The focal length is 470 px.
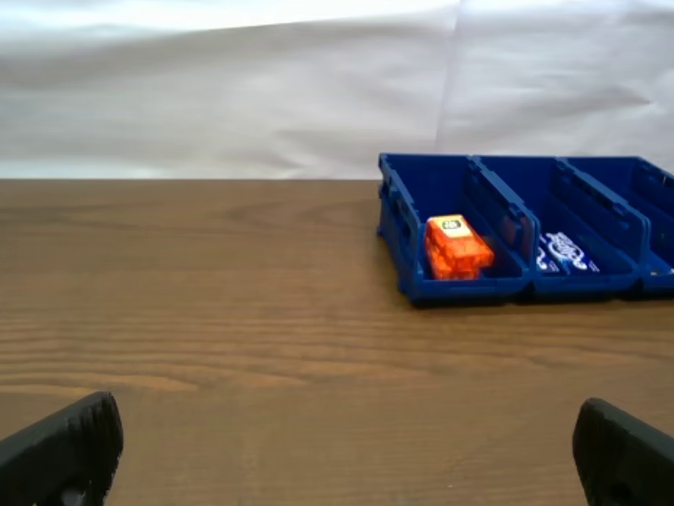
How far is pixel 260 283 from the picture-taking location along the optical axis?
0.418 metres

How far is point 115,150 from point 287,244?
0.269 m

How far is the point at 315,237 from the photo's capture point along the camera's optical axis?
493 mm

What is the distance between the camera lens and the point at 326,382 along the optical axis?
0.323 meters

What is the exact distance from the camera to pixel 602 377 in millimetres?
339

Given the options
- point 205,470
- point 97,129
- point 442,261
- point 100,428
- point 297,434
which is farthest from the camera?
point 97,129

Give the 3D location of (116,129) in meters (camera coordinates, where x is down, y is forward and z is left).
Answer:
(-0.148, 0.562, 0.265)

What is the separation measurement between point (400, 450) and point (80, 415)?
0.750 feet

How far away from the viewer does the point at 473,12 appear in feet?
1.729

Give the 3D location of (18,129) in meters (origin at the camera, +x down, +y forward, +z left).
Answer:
(-0.146, 0.552, 0.378)

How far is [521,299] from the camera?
1.362 feet

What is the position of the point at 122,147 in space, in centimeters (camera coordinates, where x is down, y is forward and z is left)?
(-13.0, 57.5, 26.3)

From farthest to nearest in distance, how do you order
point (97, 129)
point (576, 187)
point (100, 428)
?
point (97, 129) → point (576, 187) → point (100, 428)

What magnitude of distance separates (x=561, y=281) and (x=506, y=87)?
0.302 m

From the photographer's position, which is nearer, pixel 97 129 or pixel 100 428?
pixel 100 428

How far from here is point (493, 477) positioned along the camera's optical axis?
0.268m

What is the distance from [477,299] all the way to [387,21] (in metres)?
0.330

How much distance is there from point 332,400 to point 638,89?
1.889 ft

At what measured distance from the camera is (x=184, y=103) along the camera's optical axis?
21.77 inches

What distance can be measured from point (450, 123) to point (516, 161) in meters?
0.127

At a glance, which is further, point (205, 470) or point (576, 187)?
point (576, 187)

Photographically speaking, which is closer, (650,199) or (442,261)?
(442,261)

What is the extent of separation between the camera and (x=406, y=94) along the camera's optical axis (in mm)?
570
